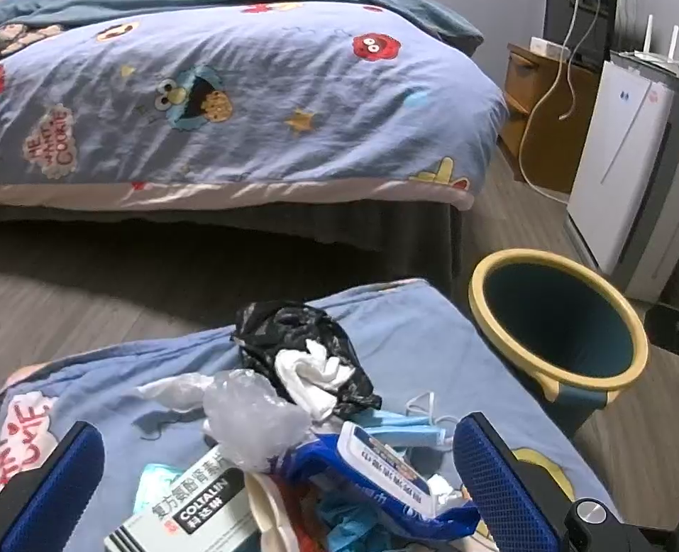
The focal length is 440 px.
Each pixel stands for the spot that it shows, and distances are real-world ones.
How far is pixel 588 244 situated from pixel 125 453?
124.5 cm

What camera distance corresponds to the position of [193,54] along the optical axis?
2.174 ft

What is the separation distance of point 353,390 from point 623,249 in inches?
37.83

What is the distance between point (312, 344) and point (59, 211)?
0.778 meters

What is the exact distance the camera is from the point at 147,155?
71.1 cm

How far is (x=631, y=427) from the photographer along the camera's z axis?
26.84 inches

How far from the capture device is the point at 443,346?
0.470m

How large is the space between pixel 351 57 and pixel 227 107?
8.67 inches

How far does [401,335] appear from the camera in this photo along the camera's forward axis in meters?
0.479

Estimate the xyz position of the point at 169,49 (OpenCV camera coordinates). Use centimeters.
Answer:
(-29.0, -41.6, 67.0)

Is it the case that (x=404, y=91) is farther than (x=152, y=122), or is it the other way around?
(x=152, y=122)

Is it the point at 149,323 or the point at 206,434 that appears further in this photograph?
the point at 149,323

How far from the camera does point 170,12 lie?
786 mm

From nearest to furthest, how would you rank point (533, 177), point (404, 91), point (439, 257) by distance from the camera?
point (404, 91), point (439, 257), point (533, 177)

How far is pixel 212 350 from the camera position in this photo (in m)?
0.418

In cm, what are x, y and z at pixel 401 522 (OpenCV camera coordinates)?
(4.7, 16.5, 26.1)

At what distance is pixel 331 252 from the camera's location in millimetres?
1018

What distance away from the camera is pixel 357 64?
0.621 metres

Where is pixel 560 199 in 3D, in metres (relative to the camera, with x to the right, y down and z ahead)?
(0.855, -0.300, 1.508)

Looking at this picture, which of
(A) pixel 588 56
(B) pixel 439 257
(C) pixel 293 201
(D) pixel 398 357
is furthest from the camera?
(A) pixel 588 56

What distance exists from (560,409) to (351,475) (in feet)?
0.923

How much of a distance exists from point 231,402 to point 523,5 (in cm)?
325.7

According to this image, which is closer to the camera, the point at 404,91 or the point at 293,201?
the point at 404,91
